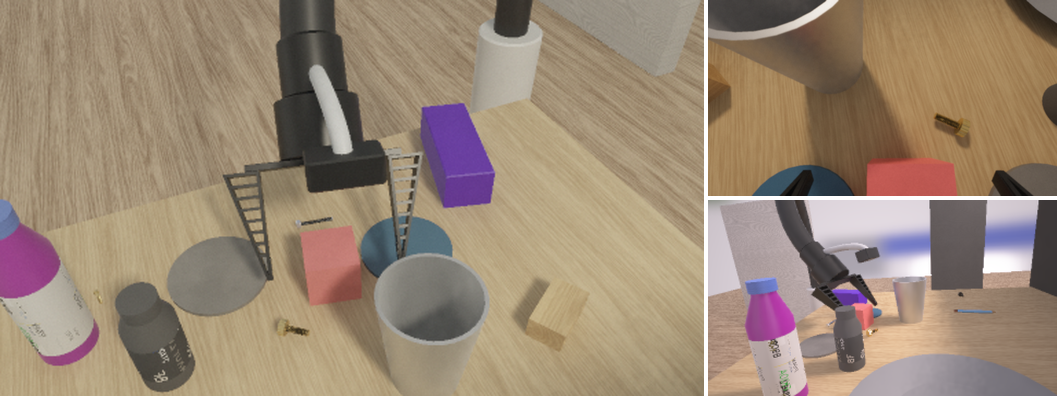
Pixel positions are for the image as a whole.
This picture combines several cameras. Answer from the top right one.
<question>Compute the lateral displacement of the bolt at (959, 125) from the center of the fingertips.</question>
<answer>Roughly 0.048 metres to the right.</answer>
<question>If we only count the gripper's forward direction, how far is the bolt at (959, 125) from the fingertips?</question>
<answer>It's 0.039 metres.</answer>
